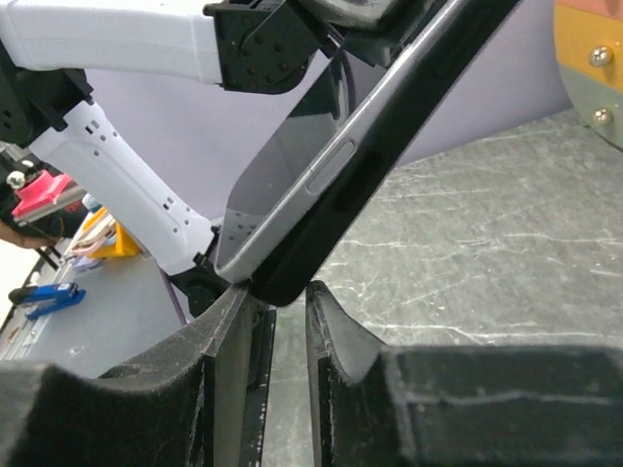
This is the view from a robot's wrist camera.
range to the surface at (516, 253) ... 51.0 centimeters
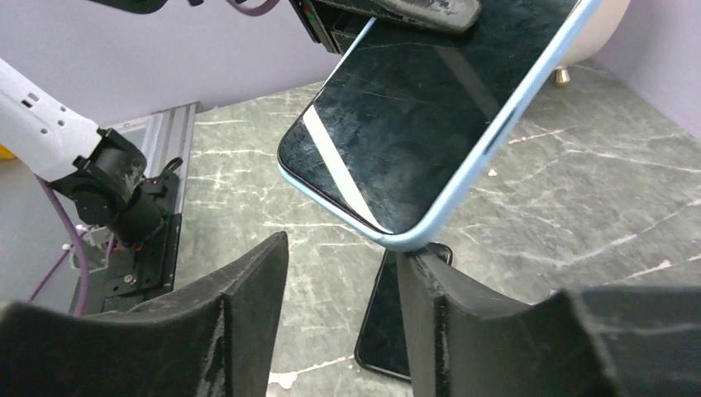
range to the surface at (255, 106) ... 66.3 centimeters
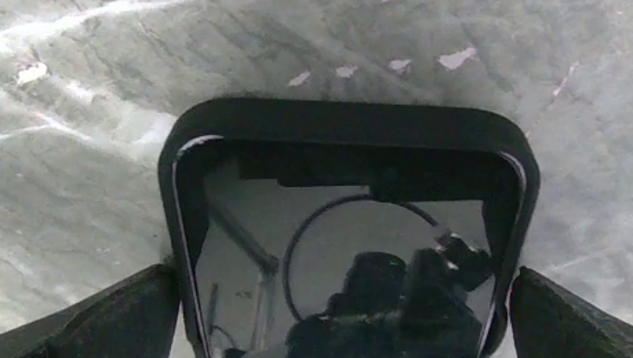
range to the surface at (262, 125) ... 11.3 centimeters
